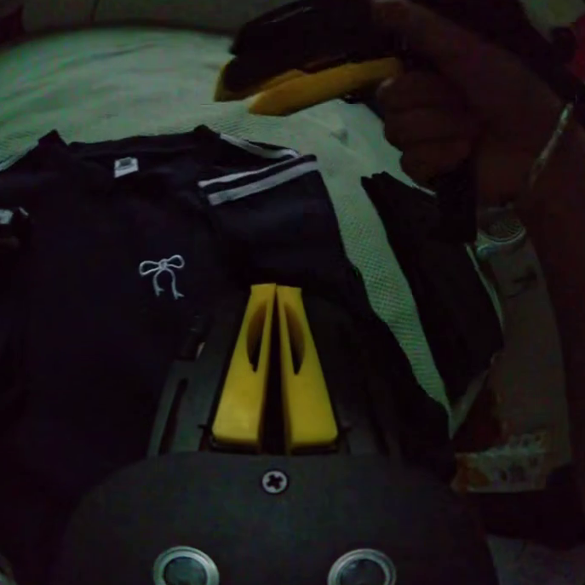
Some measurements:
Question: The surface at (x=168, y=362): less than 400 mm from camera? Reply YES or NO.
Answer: YES

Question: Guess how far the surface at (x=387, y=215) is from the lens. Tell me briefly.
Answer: It's roughly 407 mm from the lens.

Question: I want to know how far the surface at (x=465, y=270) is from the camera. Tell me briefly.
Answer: Estimated at 473 mm.

